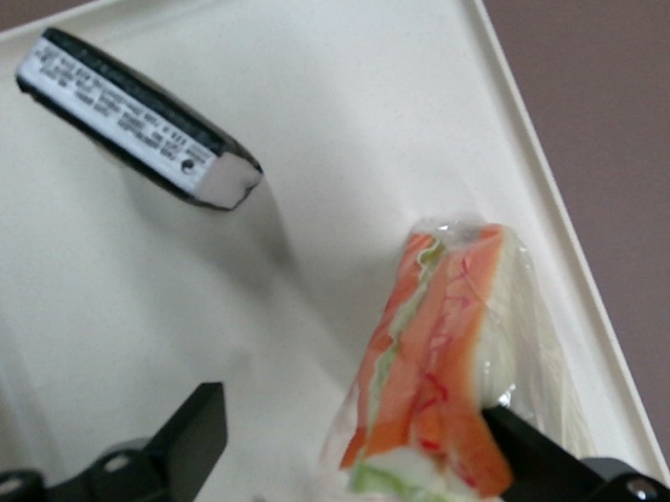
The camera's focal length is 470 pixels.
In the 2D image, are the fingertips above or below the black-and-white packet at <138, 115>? below
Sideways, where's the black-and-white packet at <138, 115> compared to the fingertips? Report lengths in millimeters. left 77 millimeters
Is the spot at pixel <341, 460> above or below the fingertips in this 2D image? below
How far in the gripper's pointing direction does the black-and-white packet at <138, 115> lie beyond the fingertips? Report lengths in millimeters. ~14 millimeters
